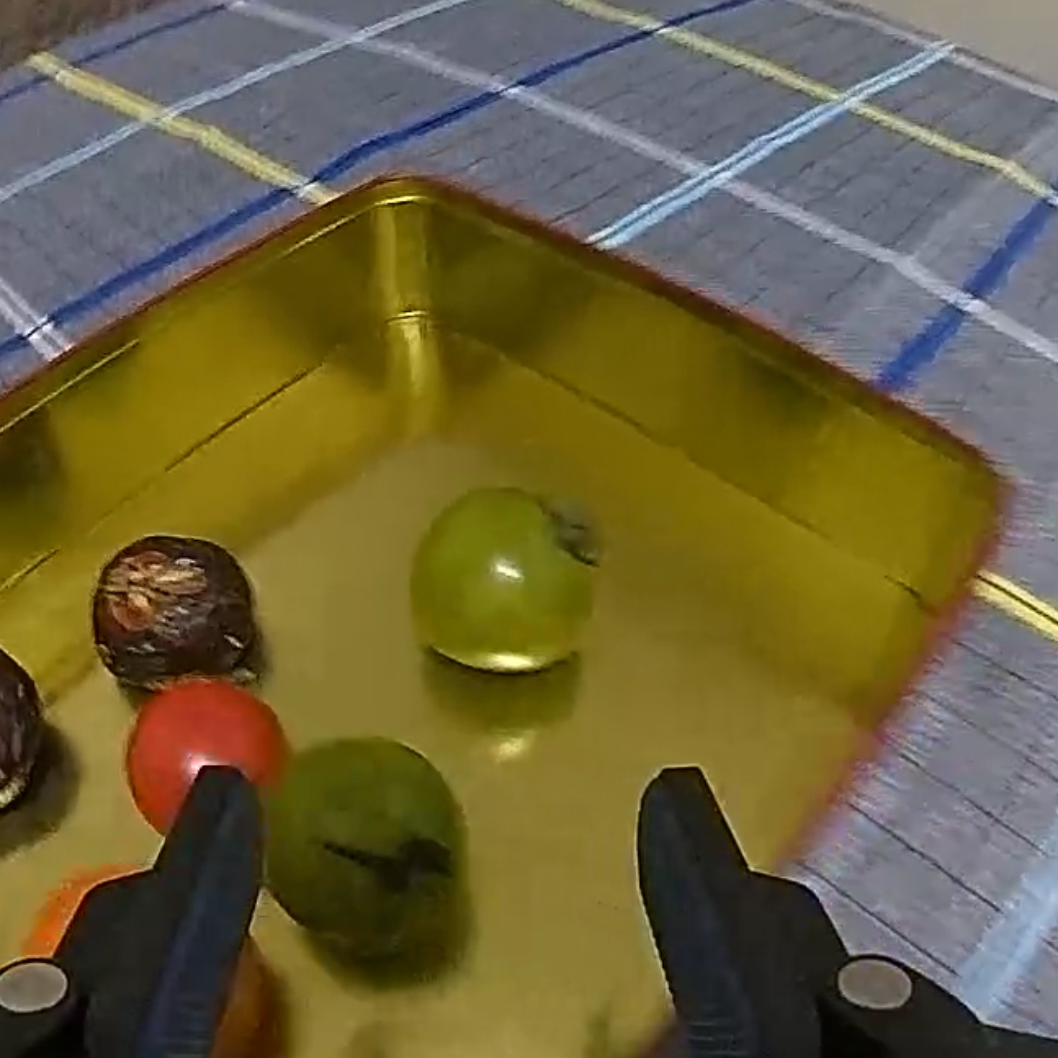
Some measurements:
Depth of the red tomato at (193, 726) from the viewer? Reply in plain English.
6.7in or so.
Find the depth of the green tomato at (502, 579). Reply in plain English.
Around 7.4in.
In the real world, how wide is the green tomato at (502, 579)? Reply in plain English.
Close to 1.4in.
